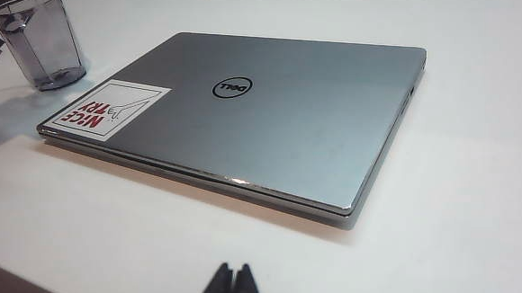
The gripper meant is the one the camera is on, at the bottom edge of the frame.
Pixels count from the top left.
- Quick one: depth of the laptop? Reply in plain English.
- Depth: 0.354 meters.
